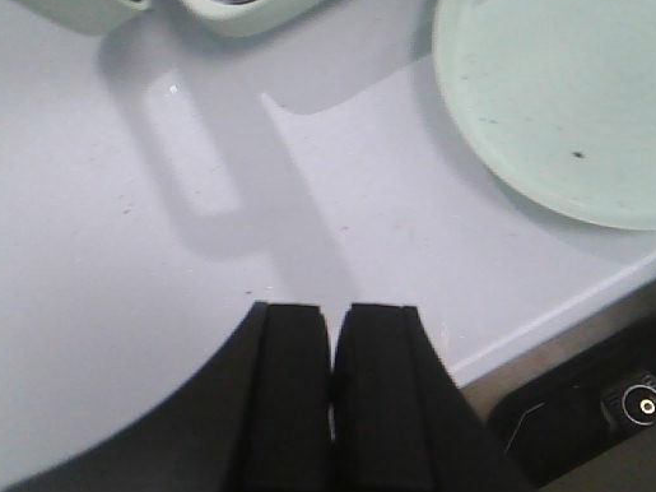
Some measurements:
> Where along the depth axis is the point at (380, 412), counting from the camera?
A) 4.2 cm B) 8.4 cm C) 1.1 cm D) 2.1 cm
B
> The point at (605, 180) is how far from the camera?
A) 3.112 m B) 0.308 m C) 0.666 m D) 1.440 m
B
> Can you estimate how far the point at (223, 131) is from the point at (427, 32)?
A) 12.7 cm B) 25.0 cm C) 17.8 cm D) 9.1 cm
A
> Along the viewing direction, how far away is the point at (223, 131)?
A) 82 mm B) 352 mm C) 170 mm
B
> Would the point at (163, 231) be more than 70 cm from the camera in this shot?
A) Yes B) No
B
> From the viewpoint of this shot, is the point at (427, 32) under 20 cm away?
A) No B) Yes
A
